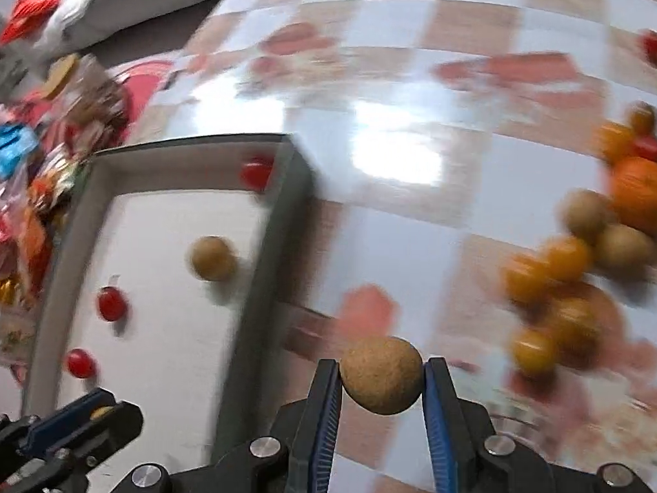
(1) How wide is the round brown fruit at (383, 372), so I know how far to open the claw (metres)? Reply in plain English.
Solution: It measures about 0.024 metres.
